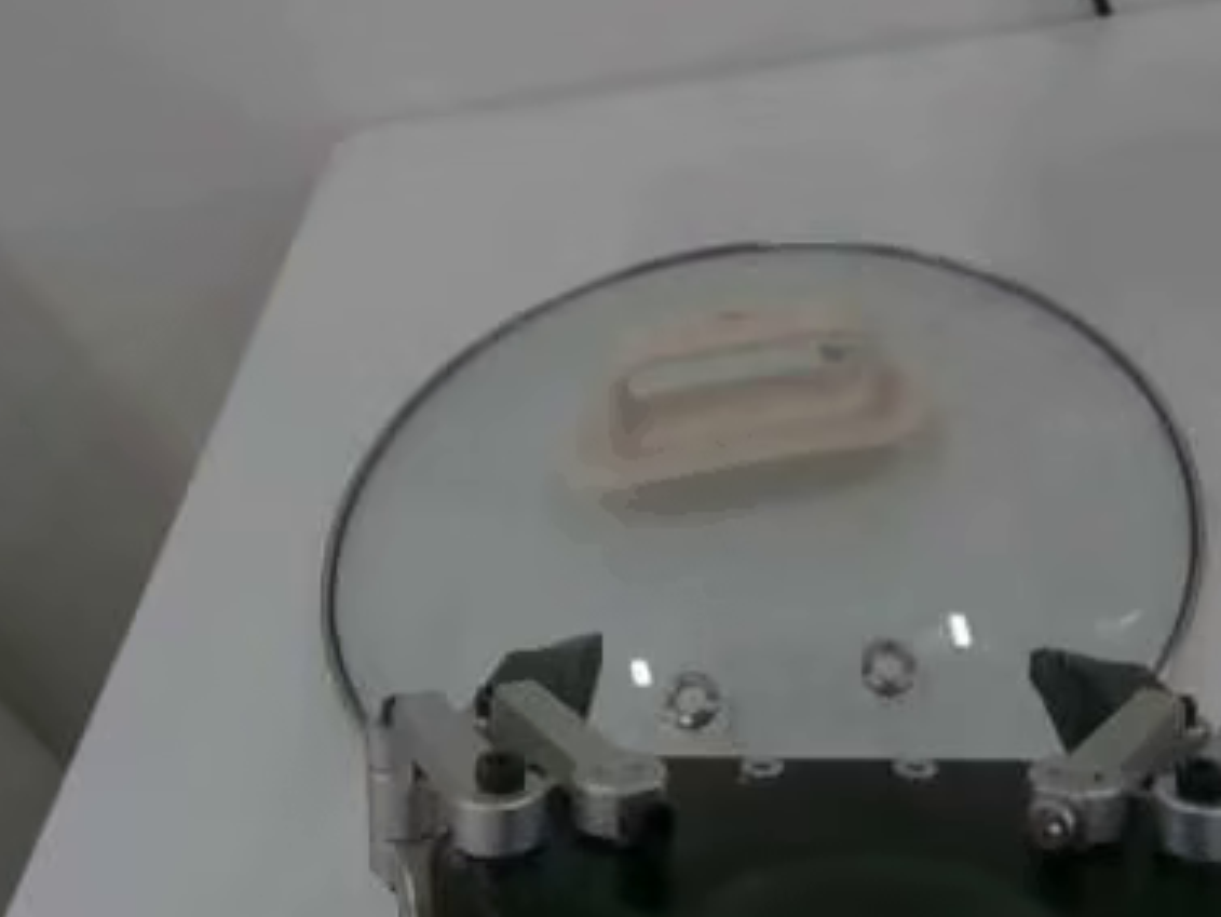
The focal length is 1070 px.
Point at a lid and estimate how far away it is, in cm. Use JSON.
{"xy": [798, 464], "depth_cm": 35.0}
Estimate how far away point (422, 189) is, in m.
0.540
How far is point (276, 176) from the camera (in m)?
0.618
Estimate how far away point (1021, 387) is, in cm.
37.4
